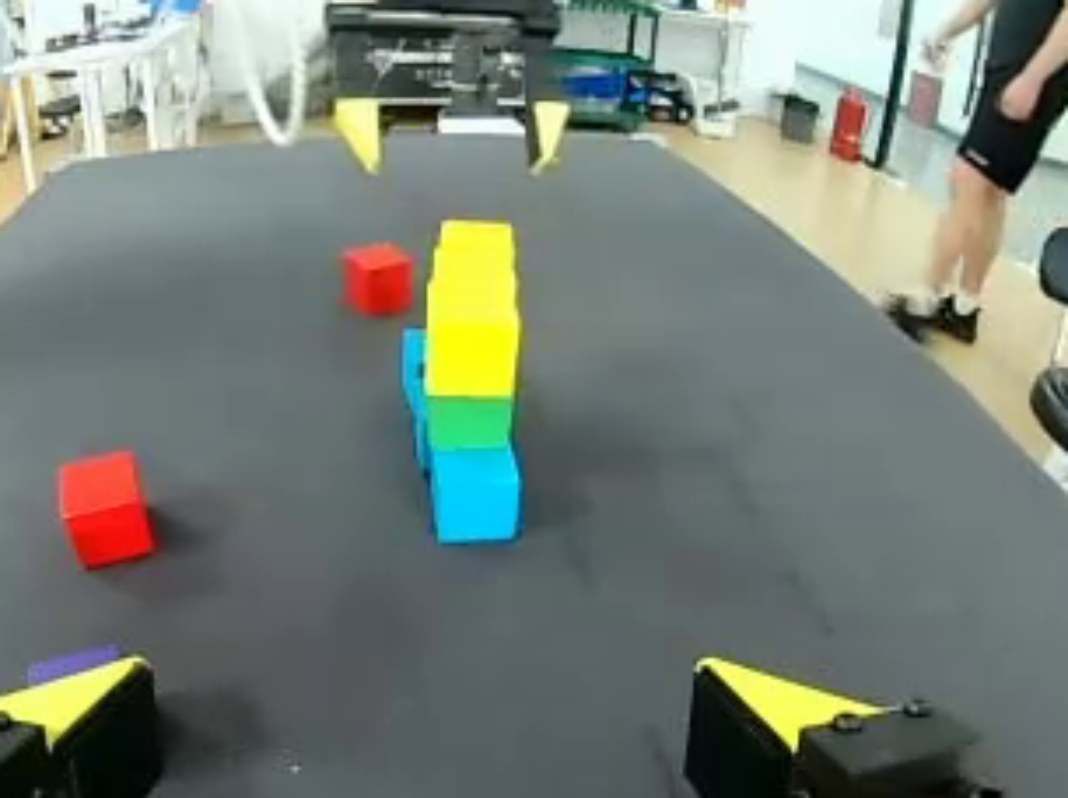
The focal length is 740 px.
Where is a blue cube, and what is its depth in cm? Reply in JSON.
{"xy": [477, 481], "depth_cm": 27.0}
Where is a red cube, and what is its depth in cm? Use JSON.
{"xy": [103, 509], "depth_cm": 24.6}
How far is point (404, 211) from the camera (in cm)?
57.0
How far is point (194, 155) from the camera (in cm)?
70.0
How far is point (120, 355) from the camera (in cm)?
38.6
